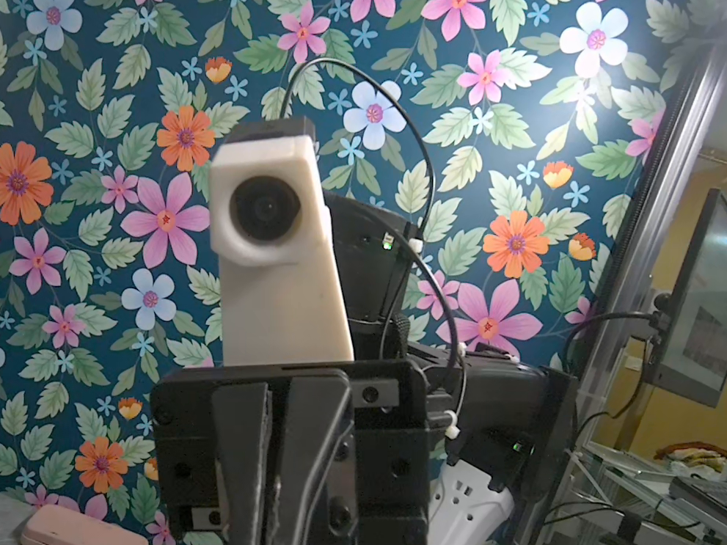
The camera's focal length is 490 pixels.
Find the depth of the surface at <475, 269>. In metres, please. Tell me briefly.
Estimated at 0.766 metres.
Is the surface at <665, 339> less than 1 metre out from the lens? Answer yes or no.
yes
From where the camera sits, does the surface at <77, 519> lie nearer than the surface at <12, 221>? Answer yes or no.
yes
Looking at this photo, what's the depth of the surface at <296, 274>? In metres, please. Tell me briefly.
Estimated at 0.174 metres.
